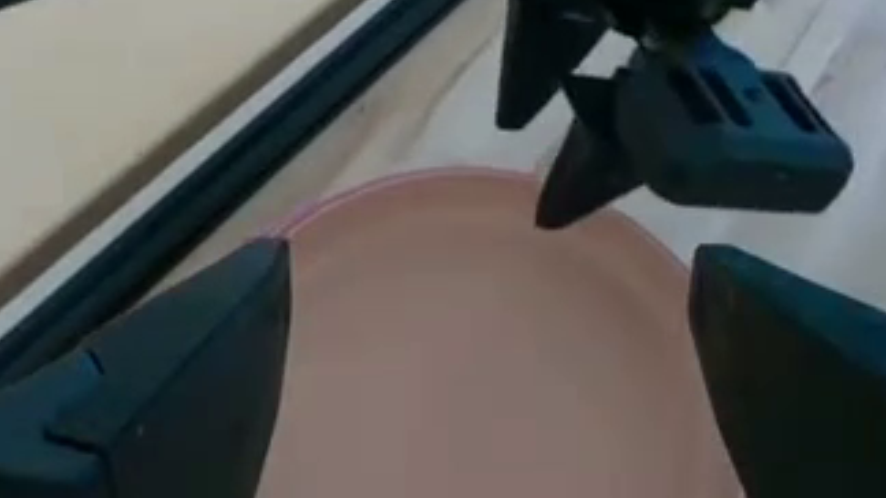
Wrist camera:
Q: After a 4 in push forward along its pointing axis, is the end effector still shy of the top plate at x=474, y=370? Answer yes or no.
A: yes
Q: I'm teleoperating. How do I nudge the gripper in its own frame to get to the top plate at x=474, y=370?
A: 0.5 in right, 6.1 in down, 8.0 in forward
